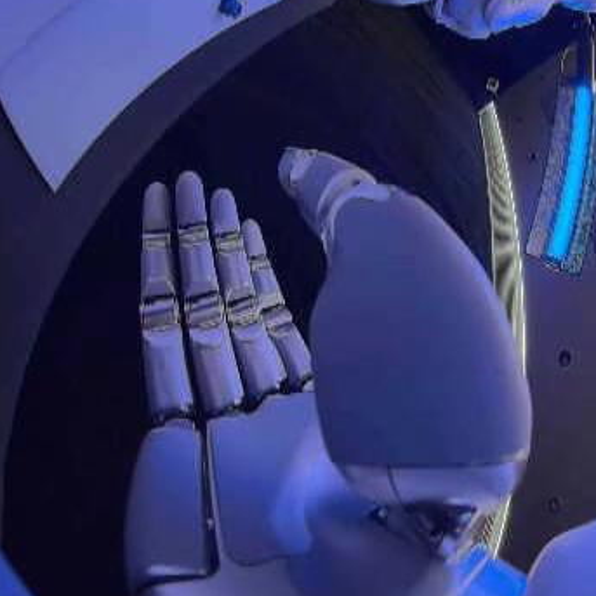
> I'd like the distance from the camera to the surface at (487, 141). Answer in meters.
approximately 1.597 meters
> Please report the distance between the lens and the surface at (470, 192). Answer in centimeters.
approximately 128.1 centimeters
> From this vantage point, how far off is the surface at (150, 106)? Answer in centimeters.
approximately 20.6 centimeters
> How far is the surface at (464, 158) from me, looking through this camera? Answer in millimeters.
approximately 1321 millimeters
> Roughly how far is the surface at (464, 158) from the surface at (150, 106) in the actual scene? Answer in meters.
approximately 1.909 meters
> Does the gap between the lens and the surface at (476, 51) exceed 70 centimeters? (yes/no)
yes
